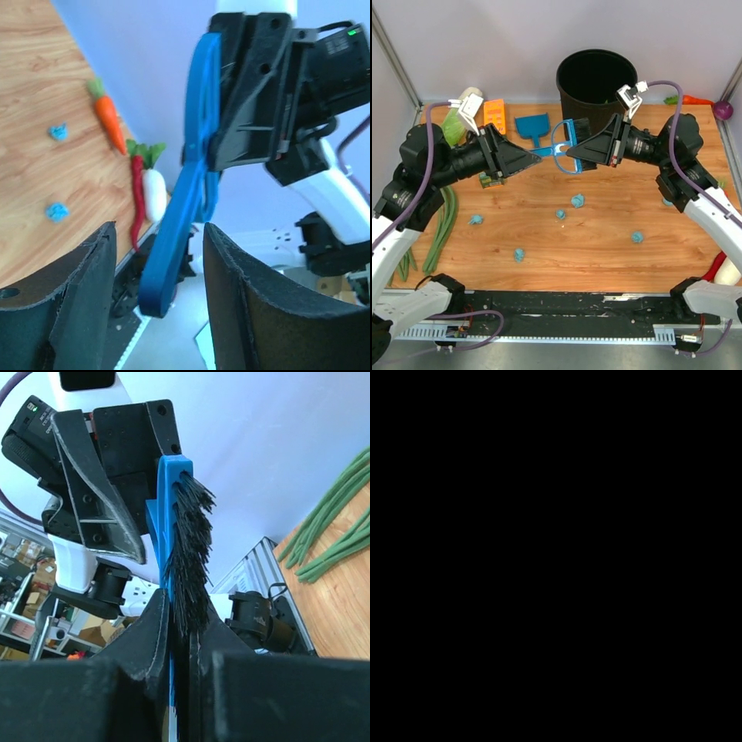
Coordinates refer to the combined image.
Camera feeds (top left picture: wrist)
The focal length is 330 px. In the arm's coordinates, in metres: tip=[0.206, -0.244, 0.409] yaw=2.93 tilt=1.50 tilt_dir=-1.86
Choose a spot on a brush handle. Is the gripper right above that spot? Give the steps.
Brush handle: pixel (180, 223)
Spot straight below the gripper: (158, 226)
Error right in the picture ≈ -0.005 m (as if seen from straight overhead; perspective puts the point's pixel right of the landing spot)
Error up in the picture ≈ -0.006 m
Picture right, in the arm's axes = (cos(yaw), sin(yaw)) = (cos(2.93), sin(2.93)) = (-0.978, 0.210)
Picture up, in the arm's axes = (-sin(yaw), cos(yaw)) = (-0.210, -0.978)
Move = error right × picture right + error up × picture up = -0.005 × (-0.978, 0.210) + (-0.006) × (-0.210, -0.978) = (0.006, 0.005) m
New position = tip + move = (0.206, -0.244) + (0.006, 0.005) = (0.212, -0.239) m
Distance to move = √(0.006² + 0.005²) = 0.008 m
Lined up (within 0.02 m)? 0.008 < 0.02, so yes
